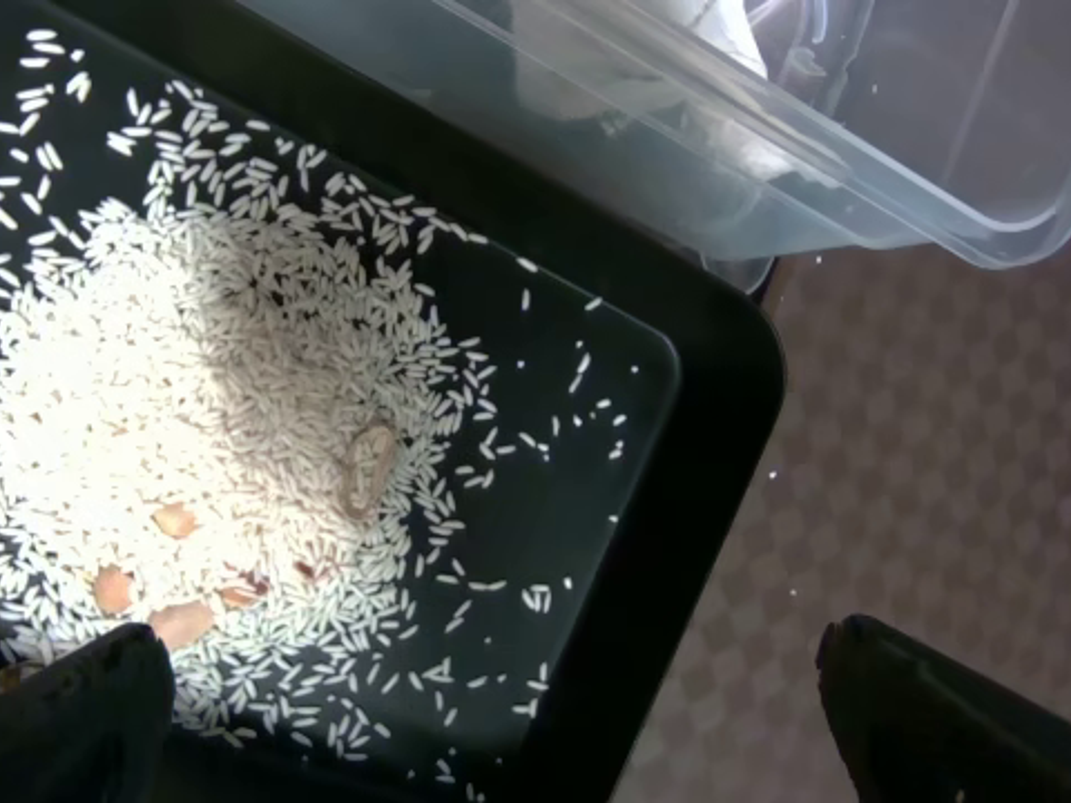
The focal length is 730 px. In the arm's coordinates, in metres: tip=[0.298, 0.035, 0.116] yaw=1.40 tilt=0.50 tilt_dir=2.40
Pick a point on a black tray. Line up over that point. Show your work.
Black tray: pixel (204, 36)
Going straight down, the gripper lands at: (367, 502)
Error right in the picture ≈ -0.044 m
Error up in the picture ≈ 0.122 m
Picture right, in the arm's axes = (cos(yaw), sin(yaw)) = (cos(1.40), sin(1.40)) = (0.170, 0.985)
Picture up, in the arm's axes = (-sin(yaw), cos(yaw)) = (-0.985, 0.170)
Move = error right × picture right + error up × picture up = -0.044 × (0.170, 0.985) + 0.122 × (-0.985, 0.170) = (-0.128, -0.023) m
New position = tip + move = (0.298, 0.035) + (-0.128, -0.023) = (0.170, 0.012) m
Distance to move = √((-0.128)² + (-0.023)²) = 0.130 m
Lined up already (within 0.02 m)? 0.130 ≥ 0.02, so no
